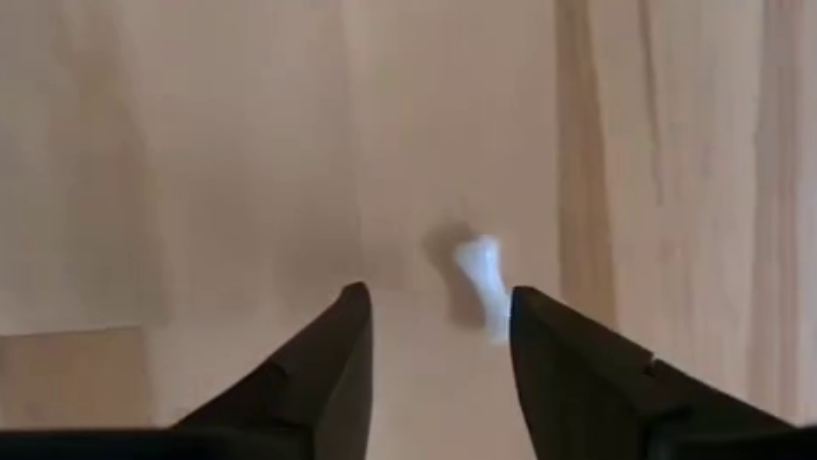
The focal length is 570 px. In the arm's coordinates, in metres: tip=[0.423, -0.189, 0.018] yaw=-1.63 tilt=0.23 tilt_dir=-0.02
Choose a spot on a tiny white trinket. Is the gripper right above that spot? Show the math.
Tiny white trinket: pixel (481, 280)
Going straight down, the gripper lands at: (442, 280)
Error right in the image ≈ 0.009 m
Error up in the image ≈ 0.001 m
Image right, in the arm's axes = (cos(yaw), sin(yaw)) = (cos(-1.63), sin(-1.63)) = (-0.059, -0.998)
Image up, in the arm's axes = (-sin(yaw), cos(yaw)) = (0.998, -0.059)
Move = error right × image right + error up × image up = 0.009 × (-0.059, -0.998) + 0.001 × (0.998, -0.059) = (0.000, -0.009) m
Target = tip + move = (0.423, -0.189) + (0.000, -0.009) = (0.423, -0.198) m
Length of the move = √(0.000² + (-0.009)²) = 0.009 m
Lined up (within 0.02 m)? 0.009 < 0.02, so yes
